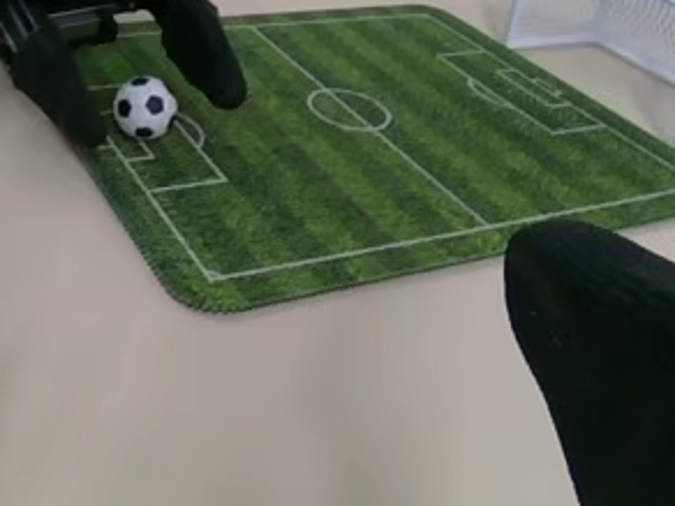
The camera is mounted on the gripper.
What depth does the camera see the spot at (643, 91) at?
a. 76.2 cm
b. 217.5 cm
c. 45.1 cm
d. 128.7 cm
c
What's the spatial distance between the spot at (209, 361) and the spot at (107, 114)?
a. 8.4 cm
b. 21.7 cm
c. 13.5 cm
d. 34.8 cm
c
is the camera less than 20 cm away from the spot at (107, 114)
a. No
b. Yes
a
